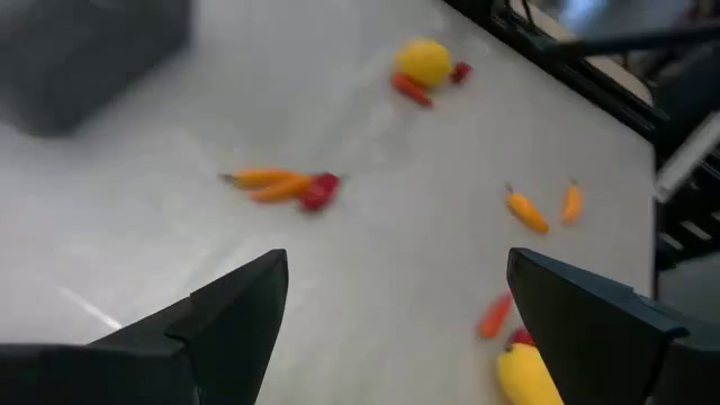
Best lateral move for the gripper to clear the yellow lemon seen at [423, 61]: left.
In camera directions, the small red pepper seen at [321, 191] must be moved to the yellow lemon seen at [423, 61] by 104 mm to the right, 153 mm up and 109 mm forward.
